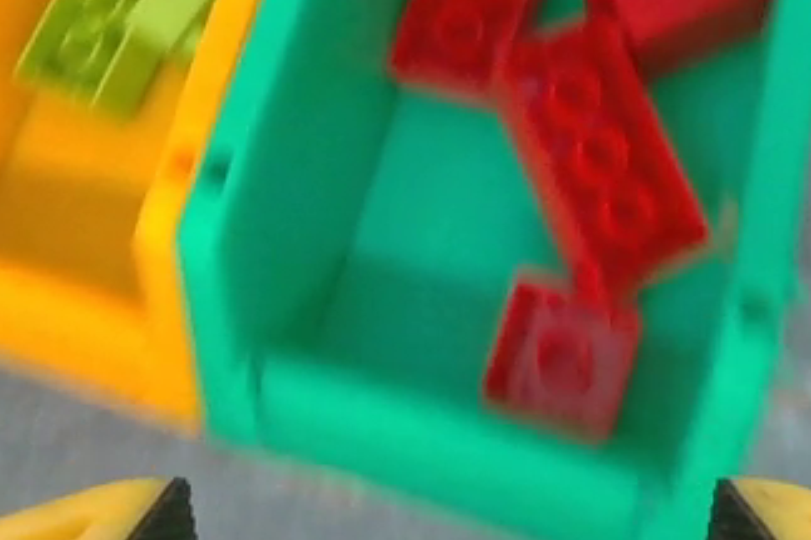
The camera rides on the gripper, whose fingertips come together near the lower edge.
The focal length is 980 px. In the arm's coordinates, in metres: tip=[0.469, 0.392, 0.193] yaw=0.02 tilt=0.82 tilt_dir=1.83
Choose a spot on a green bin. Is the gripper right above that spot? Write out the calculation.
Green bin: pixel (413, 440)
Going straight down, the gripper lands at: (592, 509)
Offset right in the picture ≈ -0.039 m
Offset up in the picture ≈ 0.015 m
Picture right, in the arm's axes = (cos(yaw), sin(yaw)) = (cos(0.02), sin(0.02)) = (1.000, 0.020)
Picture up, in the arm's axes = (-sin(yaw), cos(yaw)) = (-0.020, 1.000)
Move = offset right * picture right + offset up * picture up = -0.039 * (1.000, 0.020) + 0.015 * (-0.020, 1.000) = (-0.039, 0.014) m
Target = tip + move = (0.469, 0.392) + (-0.039, 0.014) = (0.430, 0.406) m
Length of the move = sqrt((-0.039)^2 + 0.014^2) = 0.041 m
Lined up (within 0.02 m)? 0.041 >= 0.02, so no
